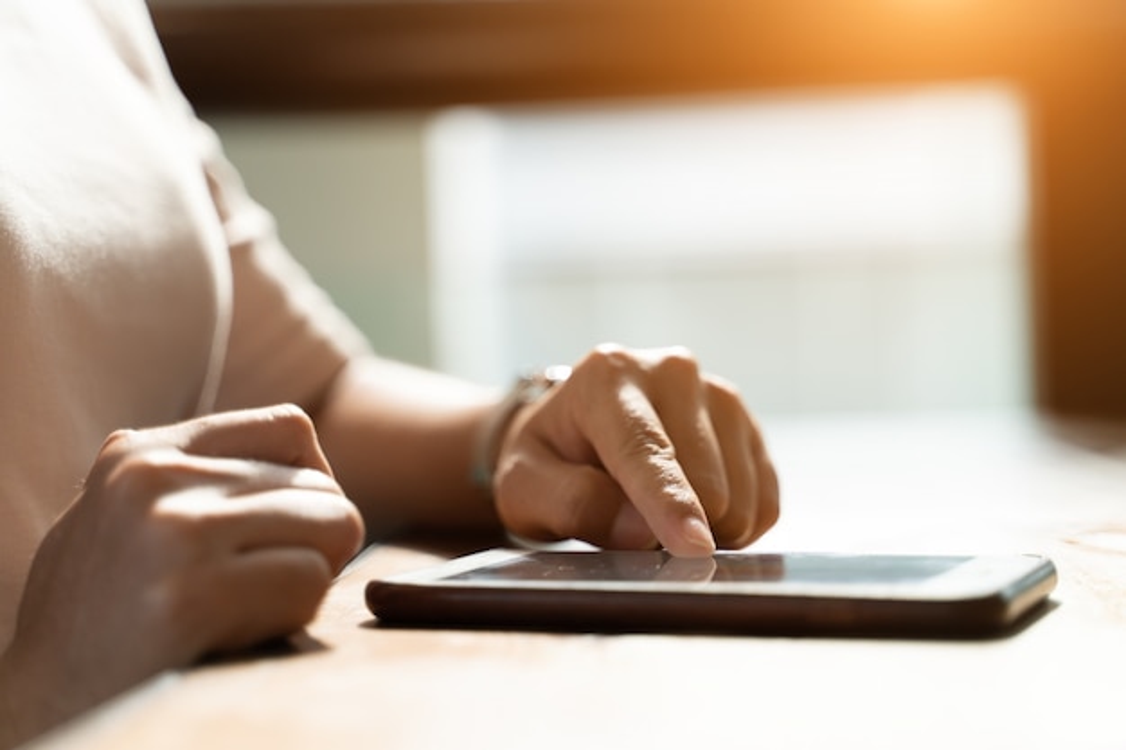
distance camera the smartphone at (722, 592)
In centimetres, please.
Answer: Looks like 45.8 cm.
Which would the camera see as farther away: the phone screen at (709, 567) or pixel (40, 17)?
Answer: Pixel (40, 17).
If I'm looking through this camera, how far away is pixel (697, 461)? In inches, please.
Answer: About 23.5 in from the camera.
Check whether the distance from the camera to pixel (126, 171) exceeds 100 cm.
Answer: no
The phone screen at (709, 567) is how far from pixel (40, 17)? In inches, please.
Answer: Estimated: 11.3 in.
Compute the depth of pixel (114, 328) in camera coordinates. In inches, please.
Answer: Roughly 24.4 in.
